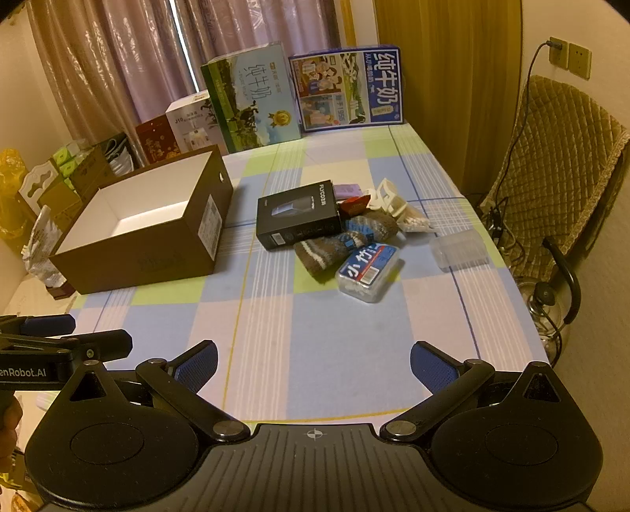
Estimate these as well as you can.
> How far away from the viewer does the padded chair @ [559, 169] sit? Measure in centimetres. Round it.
It's roughly 56 cm from the lens.
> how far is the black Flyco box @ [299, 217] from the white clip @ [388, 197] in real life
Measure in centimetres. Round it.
Looks like 14 cm.
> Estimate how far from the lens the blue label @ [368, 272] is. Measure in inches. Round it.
That's 14 in.
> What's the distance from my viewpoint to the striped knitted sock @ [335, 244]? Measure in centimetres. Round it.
The camera is 39 cm from the striped knitted sock @ [335, 244].
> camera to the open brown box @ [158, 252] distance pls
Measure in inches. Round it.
Maybe 16 in.
